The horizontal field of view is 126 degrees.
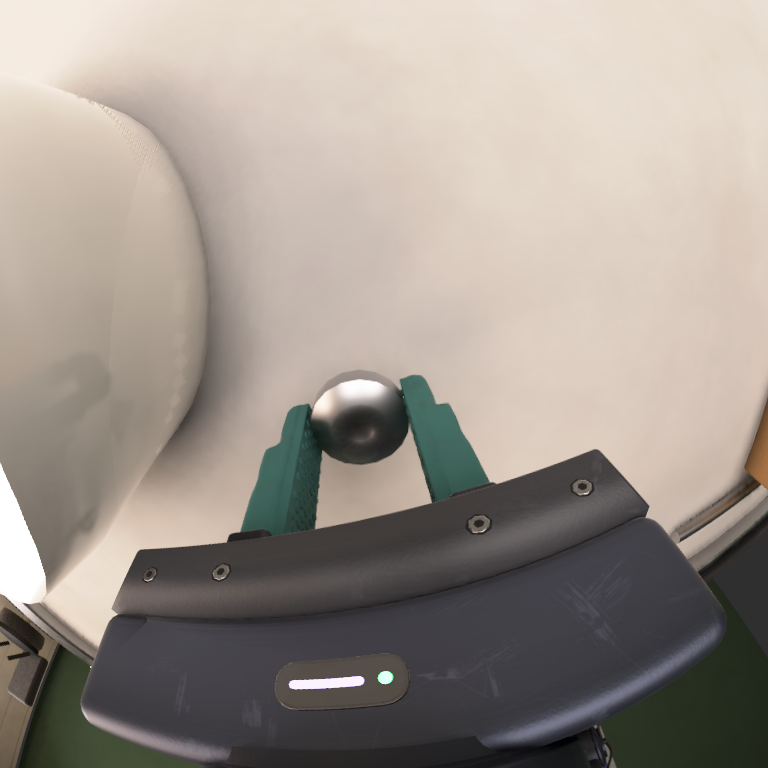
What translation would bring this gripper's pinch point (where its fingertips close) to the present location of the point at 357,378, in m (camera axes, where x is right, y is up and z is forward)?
(0.001, 0.013, -0.020)

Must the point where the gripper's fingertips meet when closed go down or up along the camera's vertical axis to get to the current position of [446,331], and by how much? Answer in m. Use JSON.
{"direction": "up", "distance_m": 0.041}

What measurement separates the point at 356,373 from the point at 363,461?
0.038 meters

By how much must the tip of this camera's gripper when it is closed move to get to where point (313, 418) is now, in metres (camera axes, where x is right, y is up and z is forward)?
(-0.017, -0.002, -0.017)

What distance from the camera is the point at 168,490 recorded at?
0.730ft

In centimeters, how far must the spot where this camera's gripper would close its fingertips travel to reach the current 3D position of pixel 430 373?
6.4

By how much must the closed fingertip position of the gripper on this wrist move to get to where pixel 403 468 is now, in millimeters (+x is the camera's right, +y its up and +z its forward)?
(24, -45, 76)

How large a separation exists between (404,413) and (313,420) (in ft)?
0.118

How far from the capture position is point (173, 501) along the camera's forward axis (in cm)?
22.7

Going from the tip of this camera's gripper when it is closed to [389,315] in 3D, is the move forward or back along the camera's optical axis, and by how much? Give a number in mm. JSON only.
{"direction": "forward", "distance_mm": 33}

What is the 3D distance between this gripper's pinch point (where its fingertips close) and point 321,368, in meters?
0.052

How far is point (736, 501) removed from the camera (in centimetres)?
30.6

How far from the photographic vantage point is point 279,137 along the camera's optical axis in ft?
0.458

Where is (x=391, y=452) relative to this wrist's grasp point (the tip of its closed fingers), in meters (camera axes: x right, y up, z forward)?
(0.014, -0.017, -0.007)

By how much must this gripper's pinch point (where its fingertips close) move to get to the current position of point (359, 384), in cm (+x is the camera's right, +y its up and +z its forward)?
(0.1, 1.1, -2.1)

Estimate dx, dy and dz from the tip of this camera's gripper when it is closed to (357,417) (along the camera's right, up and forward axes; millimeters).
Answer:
(0, -1, -19)

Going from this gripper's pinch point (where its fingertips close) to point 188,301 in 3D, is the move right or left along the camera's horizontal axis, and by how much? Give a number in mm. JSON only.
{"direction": "left", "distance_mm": 81}

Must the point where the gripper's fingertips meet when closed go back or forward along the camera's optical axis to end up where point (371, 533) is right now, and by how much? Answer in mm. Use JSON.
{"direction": "back", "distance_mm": 92}

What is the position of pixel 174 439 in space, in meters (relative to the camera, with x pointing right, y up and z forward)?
(-0.141, -0.037, 0.205)
